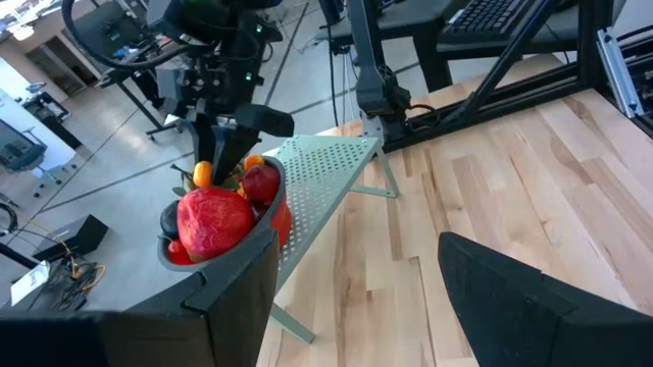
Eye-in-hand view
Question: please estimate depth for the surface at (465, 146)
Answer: ~0.64 m

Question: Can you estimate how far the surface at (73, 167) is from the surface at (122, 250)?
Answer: ~3.15 m

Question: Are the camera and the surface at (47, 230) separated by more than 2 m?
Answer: Yes

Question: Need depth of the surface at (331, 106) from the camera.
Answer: ~2.99 m

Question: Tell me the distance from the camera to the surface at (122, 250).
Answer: ~2.73 m

